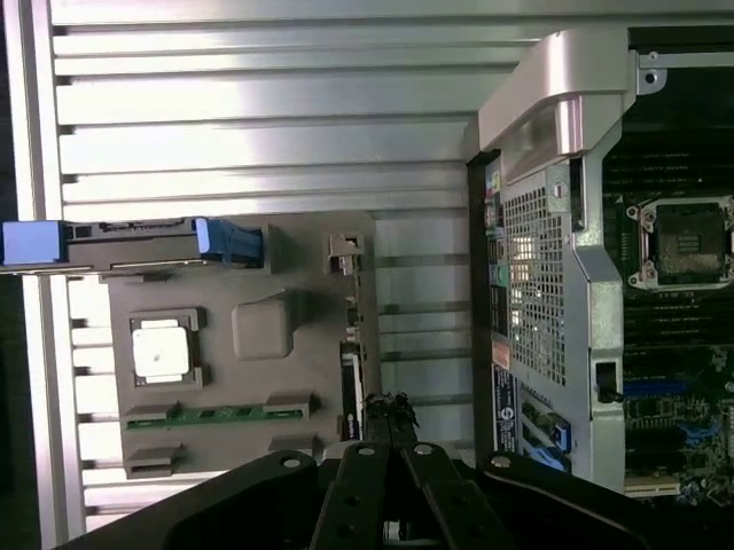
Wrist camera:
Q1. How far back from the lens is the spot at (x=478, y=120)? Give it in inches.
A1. 12.7

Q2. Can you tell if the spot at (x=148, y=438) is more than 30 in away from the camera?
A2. No.

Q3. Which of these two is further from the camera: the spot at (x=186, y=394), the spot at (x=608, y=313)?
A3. spot at (x=186, y=394)

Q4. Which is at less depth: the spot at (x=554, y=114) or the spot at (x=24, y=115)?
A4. spot at (x=554, y=114)

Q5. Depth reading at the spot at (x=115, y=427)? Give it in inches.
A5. 14.9

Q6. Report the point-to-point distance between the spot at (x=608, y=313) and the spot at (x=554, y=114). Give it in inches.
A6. 4.0

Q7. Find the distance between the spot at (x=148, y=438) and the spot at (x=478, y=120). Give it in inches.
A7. 14.2

